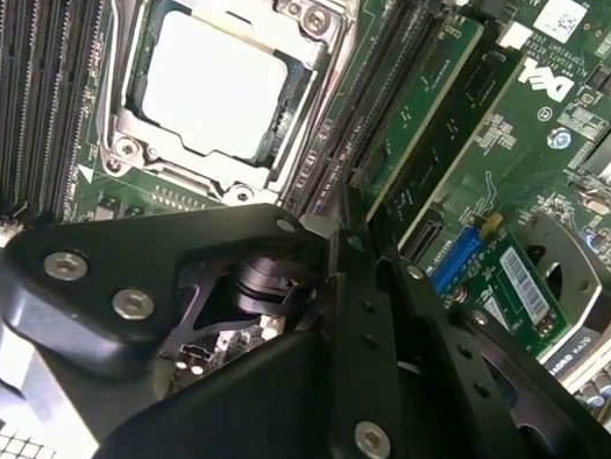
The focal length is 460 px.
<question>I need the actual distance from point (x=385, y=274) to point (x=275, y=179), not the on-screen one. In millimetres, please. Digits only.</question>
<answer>68</answer>
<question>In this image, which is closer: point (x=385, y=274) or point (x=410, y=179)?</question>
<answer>point (x=385, y=274)</answer>
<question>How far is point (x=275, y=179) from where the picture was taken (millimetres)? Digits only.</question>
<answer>180</answer>
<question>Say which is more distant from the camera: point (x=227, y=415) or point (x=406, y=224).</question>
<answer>point (x=406, y=224)</answer>
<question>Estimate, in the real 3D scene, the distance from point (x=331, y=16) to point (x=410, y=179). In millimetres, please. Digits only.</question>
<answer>61</answer>
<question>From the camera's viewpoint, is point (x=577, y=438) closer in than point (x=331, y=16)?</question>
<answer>yes</answer>
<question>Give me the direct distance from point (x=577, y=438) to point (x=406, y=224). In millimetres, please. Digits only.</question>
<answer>84</answer>
